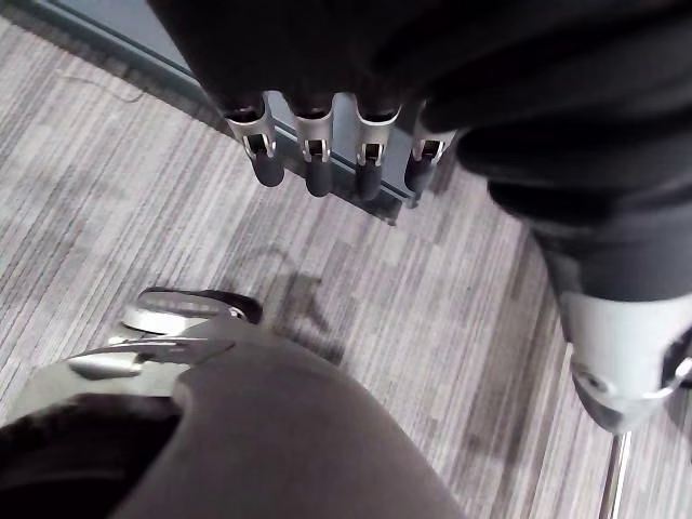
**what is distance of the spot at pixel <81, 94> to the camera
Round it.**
0.52 m

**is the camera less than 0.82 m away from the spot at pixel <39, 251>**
yes

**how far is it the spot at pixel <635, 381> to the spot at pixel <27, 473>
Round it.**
0.18 m

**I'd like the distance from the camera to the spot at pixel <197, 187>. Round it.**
0.56 m

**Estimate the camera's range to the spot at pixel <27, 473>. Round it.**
0.09 m

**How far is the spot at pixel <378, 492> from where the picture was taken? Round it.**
0.10 m

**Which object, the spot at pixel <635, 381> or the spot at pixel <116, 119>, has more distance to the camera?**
the spot at pixel <116, 119>

